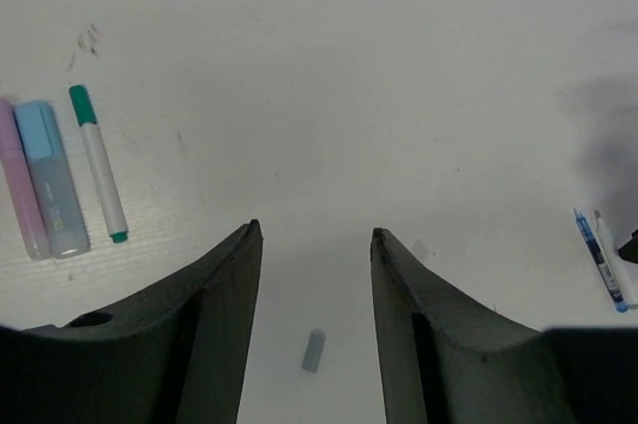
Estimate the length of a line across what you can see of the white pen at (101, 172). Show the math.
Actual size ≈ 12.7 cm
Opposite edges: (77, 85), (121, 242)
Apparent size = √((121 - 77)² + (242 - 85)²) = 163 px
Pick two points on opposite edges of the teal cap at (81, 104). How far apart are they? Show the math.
Actual size ≈ 3.1 cm
Opposite edges: (75, 85), (88, 122)
Apparent size = √((88 - 75)² + (122 - 85)²) = 39 px
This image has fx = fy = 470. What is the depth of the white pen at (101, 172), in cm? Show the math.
Depth = focal length × actual size / apparent size = 470 × 12.7 / 163 = 36.6 cm
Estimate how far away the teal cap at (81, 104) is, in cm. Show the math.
Depth = focal length × actual size / apparent size = 470 × 3.1 / 39 = 37.4 cm
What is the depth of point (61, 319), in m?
0.340
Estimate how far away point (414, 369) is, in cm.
7.4
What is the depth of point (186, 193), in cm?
38.1
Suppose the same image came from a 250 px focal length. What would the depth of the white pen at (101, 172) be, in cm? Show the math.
Depth = focal length × actual size / apparent size = 250 × 12.7 / 163 = 19.5 cm
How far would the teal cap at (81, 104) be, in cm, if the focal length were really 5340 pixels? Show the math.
Depth = focal length × actual size / apparent size = 5340 × 3.1 / 39 = 424.5 cm
